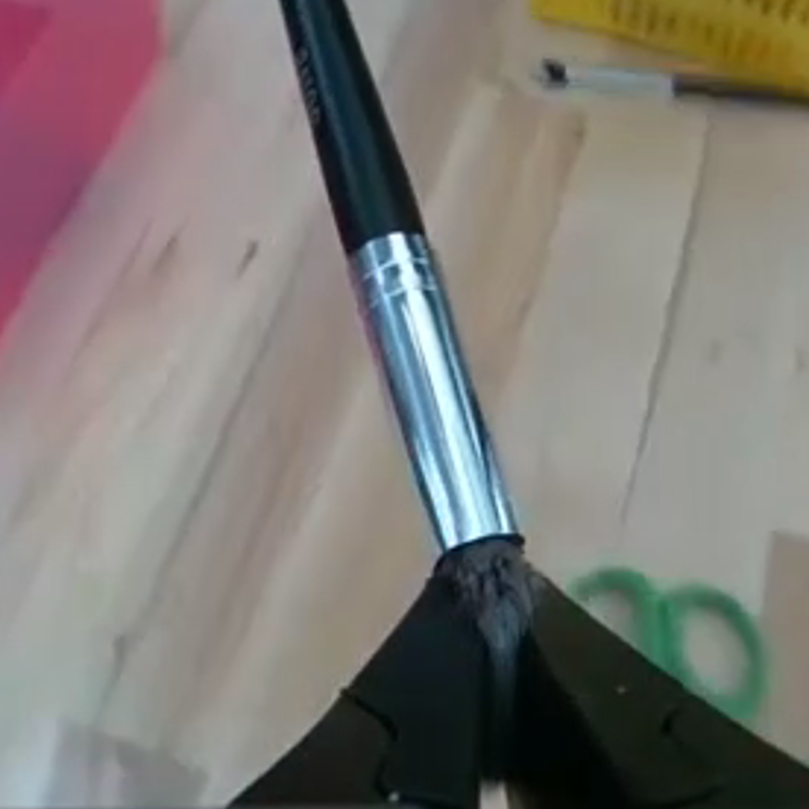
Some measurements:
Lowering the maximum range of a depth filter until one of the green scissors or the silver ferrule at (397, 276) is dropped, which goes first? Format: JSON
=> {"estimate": "the green scissors"}
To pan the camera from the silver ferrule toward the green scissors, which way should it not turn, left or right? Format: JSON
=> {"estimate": "left"}
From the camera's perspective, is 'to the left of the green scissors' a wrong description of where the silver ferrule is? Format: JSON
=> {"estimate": "no"}
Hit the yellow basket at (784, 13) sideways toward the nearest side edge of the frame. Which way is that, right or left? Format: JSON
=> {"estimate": "right"}
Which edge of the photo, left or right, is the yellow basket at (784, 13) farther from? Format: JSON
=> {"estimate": "left"}
